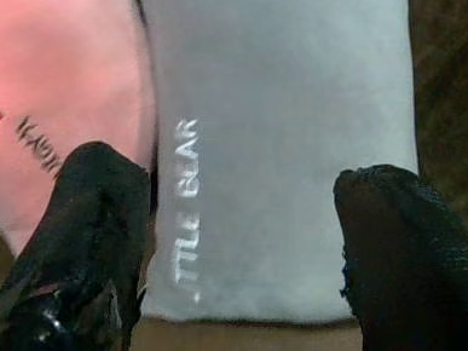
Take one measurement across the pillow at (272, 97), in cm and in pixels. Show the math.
Physical size ~ 20.4 cm
Opposite edges: (158, 104), (411, 89)
Size in the image = sqrt((411 - 158)**2 + (104 - 89)**2) = 253 px
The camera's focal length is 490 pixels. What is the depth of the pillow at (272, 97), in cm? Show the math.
Distance from the camera = focal length * physical size / size in the image = 490 * 20.4 / 253 = 39.5 cm
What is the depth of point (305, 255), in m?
0.368
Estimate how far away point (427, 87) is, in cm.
46.0
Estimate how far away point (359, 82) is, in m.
0.366
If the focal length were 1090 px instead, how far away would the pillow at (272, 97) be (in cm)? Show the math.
Distance from the camera = focal length * physical size / size in the image = 1090 * 20.4 / 253 = 87.9 cm
